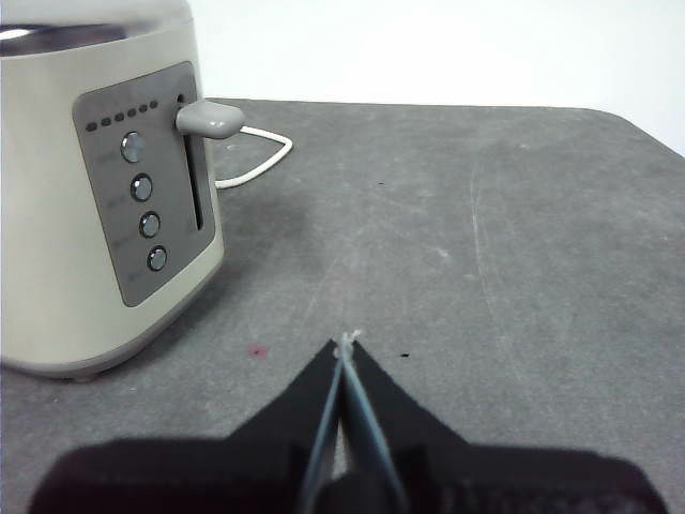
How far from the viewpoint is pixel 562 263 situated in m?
0.38

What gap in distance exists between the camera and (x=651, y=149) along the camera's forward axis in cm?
59.0

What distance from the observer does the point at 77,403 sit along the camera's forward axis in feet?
0.83

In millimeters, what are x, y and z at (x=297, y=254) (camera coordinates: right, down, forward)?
(-42, -1, 375)

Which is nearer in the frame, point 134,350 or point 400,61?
point 134,350

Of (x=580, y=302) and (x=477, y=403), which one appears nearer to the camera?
(x=477, y=403)

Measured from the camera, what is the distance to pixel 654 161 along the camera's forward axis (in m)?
0.56

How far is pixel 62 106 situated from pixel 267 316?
0.556ft

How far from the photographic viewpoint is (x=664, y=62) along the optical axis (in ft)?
2.23

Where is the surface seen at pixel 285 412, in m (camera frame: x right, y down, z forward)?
(-0.012, 0.029, 0.089)

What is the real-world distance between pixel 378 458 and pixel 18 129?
18.2 cm

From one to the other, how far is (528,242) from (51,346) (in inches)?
13.36

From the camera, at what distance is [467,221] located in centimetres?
42.8

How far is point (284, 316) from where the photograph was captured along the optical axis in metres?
0.32

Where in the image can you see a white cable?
(263, 168)

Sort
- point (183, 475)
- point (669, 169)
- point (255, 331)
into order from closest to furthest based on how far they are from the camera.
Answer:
point (183, 475) → point (255, 331) → point (669, 169)

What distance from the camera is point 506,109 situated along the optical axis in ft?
2.35

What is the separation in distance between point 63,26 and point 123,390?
17.8 cm
